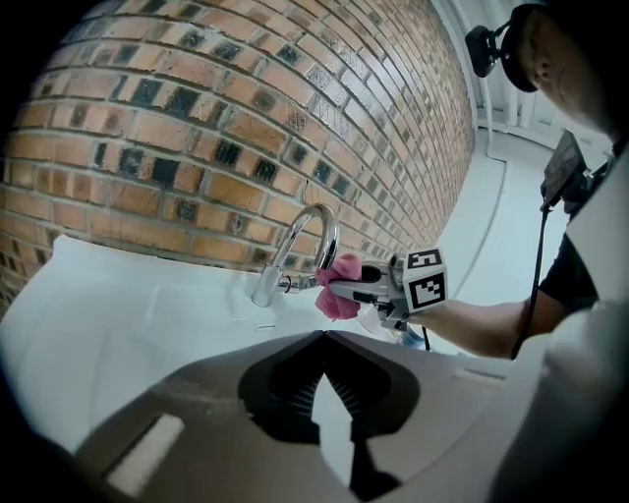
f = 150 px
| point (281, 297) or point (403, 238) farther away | point (403, 238) |
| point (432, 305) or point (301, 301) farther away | point (301, 301) |
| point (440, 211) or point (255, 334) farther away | point (440, 211) |
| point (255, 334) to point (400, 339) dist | 423 millimeters |
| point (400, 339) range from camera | 395 millimeters |
